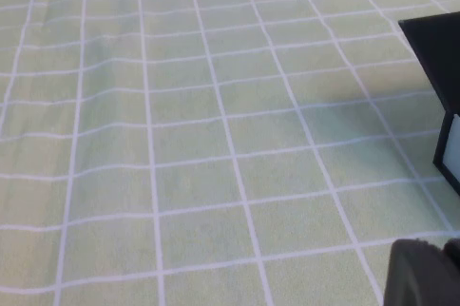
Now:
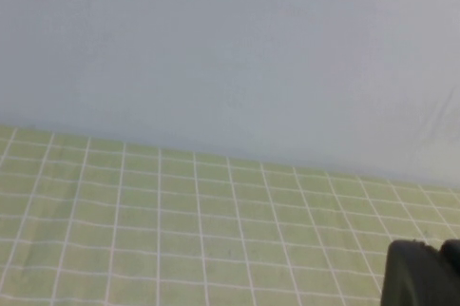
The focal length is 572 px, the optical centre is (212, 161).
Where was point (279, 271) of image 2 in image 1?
out of view
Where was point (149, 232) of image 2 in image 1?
out of view
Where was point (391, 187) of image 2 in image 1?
out of view
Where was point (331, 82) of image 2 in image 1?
out of view
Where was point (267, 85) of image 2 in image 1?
out of view
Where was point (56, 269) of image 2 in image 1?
[80, 19]
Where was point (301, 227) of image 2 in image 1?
out of view
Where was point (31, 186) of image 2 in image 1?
out of view
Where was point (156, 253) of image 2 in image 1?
out of view
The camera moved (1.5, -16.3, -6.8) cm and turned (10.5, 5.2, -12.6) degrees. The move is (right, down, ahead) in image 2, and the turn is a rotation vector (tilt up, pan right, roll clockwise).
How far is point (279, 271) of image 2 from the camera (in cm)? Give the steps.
Match in image 1: out of view, so can't triangulate
Estimated depth: about 61.7 cm
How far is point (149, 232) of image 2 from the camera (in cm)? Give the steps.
Match in image 1: out of view, so can't triangulate
Estimated depth: about 63.5 cm
